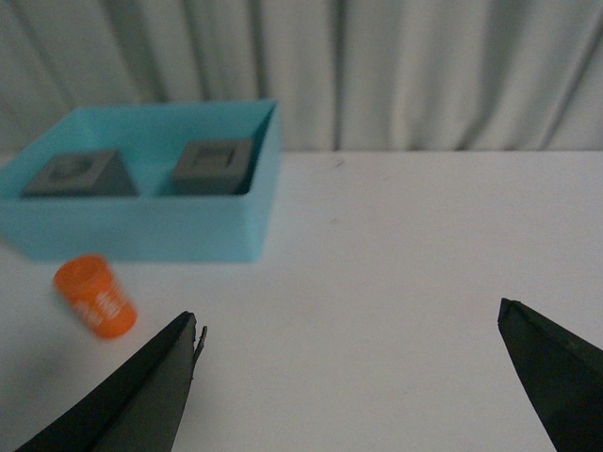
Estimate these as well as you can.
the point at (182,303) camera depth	41cm
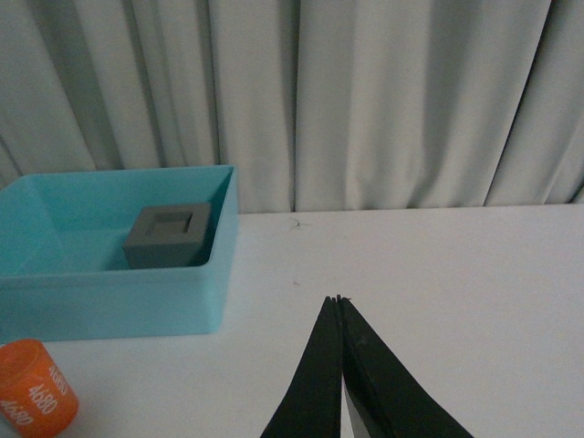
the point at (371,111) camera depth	53cm
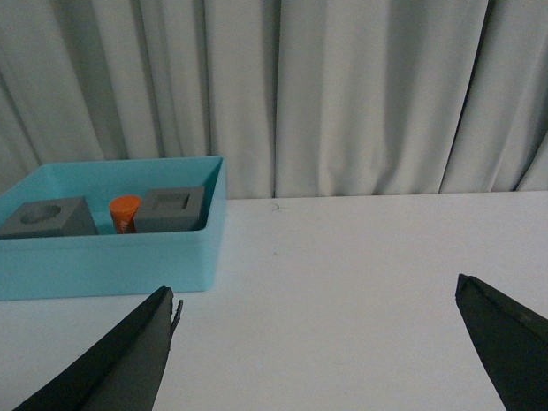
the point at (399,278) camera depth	50cm
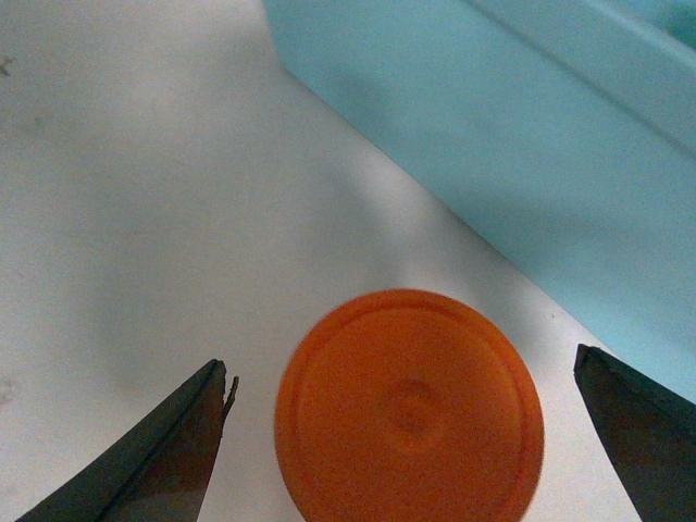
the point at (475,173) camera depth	15cm
